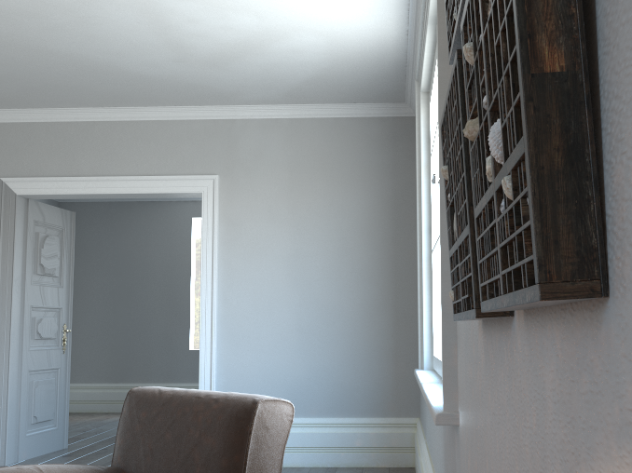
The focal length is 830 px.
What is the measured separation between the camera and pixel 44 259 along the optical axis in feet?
22.8

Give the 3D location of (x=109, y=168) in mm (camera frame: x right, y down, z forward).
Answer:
(-1607, -535, 6555)

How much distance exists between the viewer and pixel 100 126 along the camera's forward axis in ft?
21.7

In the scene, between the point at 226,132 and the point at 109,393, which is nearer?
the point at 226,132

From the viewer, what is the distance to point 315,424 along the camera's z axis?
6.16m

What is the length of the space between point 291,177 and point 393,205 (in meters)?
0.82

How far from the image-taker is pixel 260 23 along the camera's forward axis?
4713 mm

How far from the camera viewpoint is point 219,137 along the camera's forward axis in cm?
650

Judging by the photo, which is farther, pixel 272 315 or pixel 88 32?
pixel 272 315

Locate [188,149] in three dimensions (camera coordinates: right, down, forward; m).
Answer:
(-0.99, -0.68, 6.51)

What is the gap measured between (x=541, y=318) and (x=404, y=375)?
208 inches

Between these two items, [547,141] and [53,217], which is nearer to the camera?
[547,141]

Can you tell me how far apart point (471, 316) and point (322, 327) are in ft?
16.4

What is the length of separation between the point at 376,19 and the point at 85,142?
2.96m

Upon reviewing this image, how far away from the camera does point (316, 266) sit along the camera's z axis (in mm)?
6312

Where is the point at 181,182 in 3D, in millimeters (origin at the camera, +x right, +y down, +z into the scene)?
(-1039, -422, 6466)

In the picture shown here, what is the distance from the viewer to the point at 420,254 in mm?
4924

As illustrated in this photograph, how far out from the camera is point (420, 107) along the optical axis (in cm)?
494

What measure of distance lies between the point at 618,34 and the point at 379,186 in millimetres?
5712

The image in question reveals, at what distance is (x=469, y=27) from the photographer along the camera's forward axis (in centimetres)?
108

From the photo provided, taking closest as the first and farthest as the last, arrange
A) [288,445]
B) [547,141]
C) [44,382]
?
[547,141], [288,445], [44,382]

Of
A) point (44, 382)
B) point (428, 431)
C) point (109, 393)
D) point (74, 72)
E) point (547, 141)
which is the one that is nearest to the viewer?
point (547, 141)

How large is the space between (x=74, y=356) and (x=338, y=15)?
727 cm
